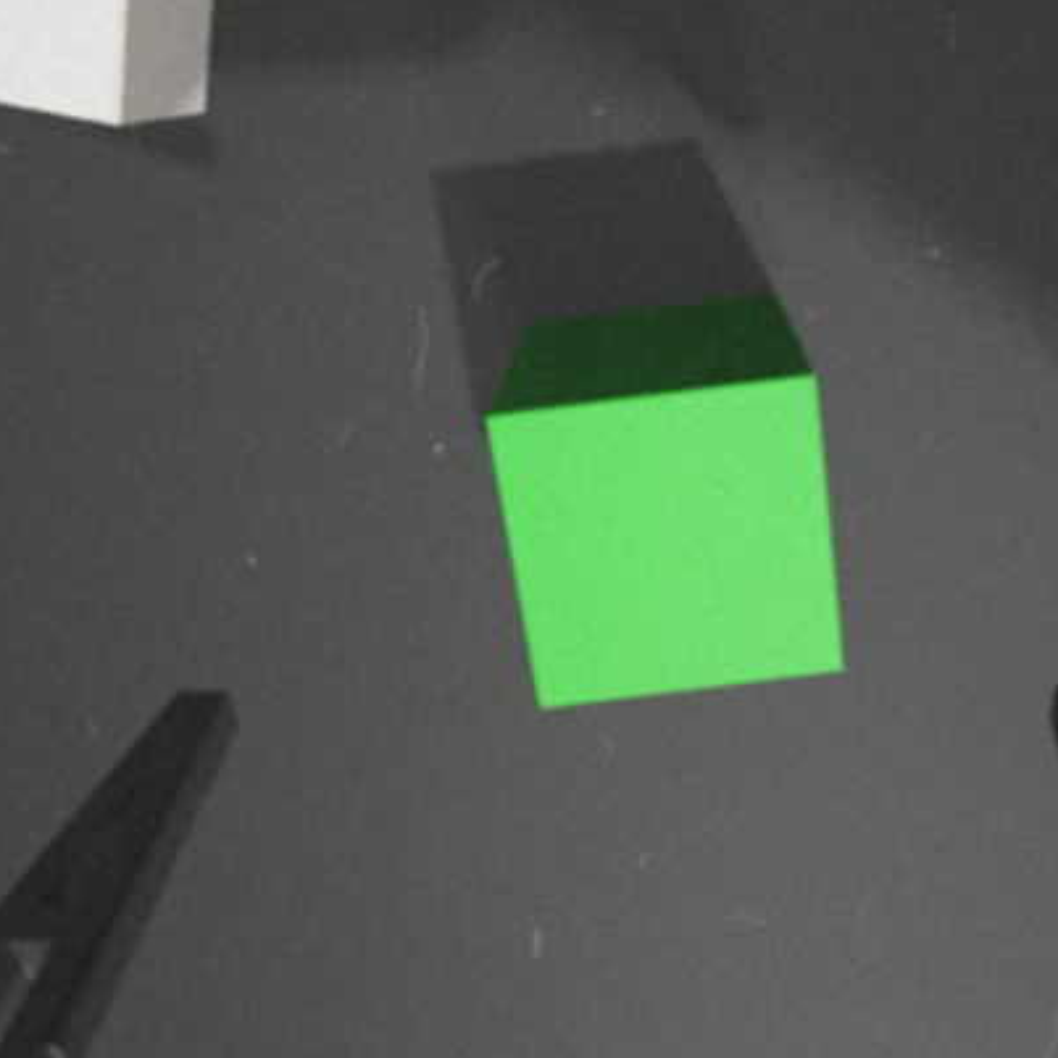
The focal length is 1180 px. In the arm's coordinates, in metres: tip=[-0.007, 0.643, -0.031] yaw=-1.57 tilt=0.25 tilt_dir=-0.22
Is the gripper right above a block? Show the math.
Block: at (667, 501)
Where the gripper would land: (643, 527)
Error right in the picture ≈ 0.003 m
Error up in the picture ≈ 0.004 m
Picture right, in the arm's axes = (cos(yaw), sin(yaw)) = (cos(-1.57), sin(-1.57)) = (0.001, -1.000)
Picture up, in the arm's axes = (-sin(yaw), cos(yaw)) = (1.000, 0.001)
Move = error right × picture right + error up × picture up = 0.003 × (0.001, -1.000) + 0.004 × (1.000, 0.001) = (0.004, -0.003) m
New position = tip + move = (-0.007, 0.643) + (0.004, -0.003) = (-0.003, 0.640) m
Length of the move = √(0.004² + (-0.003)²) = 0.005 m
Lined up (within 0.02 m)? 0.005 < 0.02, so yes
